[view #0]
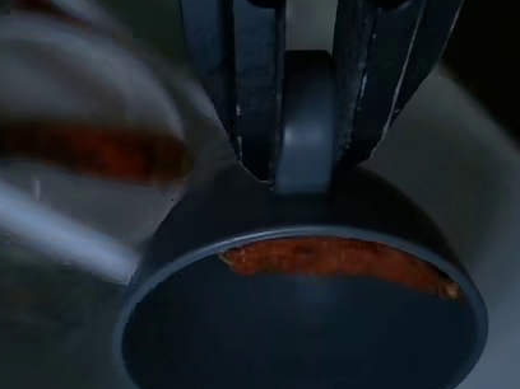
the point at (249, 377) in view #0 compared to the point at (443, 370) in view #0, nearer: The point at (443, 370) in view #0.
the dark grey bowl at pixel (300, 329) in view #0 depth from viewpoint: 19.8 cm.
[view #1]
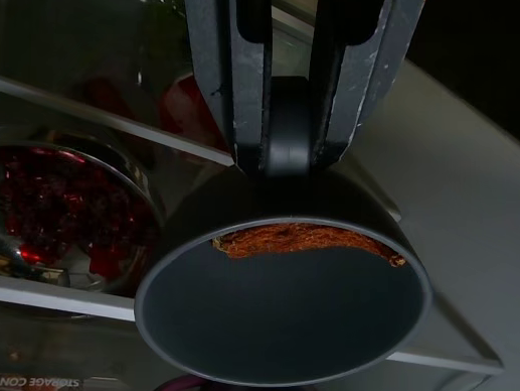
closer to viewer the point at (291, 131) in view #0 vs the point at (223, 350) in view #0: The point at (291, 131) in view #0.
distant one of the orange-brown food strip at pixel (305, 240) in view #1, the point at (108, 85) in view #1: The point at (108, 85) in view #1.
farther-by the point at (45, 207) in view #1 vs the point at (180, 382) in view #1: 11.3 cm.
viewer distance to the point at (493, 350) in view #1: 30.9 cm.
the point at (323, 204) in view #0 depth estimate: 10.9 cm.
